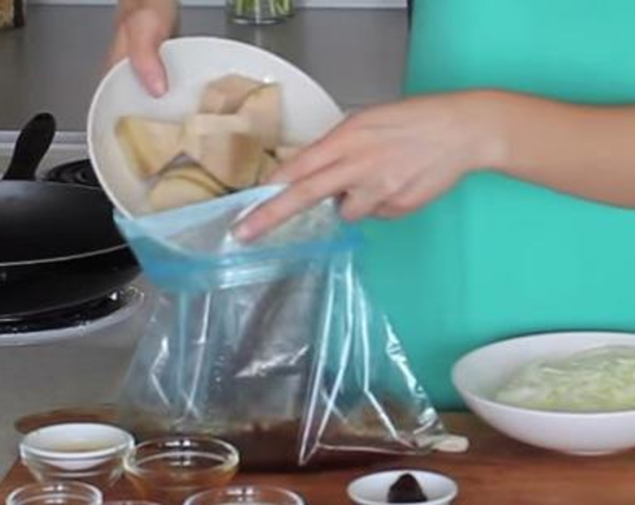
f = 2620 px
(1) Tell me the distance between the camera and the plastic zip-top bag. Use meters. Just the number.
Solution: 1.73
(2) Find the distance between point x=127, y=429 and the camera. Use meters. Just the number.
Solution: 1.76
(3) The white ceramic bowl located at x=186, y=99 is how far from the camera (meters)? Just the number.
Solution: 1.87
(4) In this picture, how far from the camera is the small glass bowl located at x=77, y=453 (meters)? Just the number.
Solution: 1.72
(5) camera to point x=175, y=394 distance pls
Use meters. Just the number.
Solution: 1.74
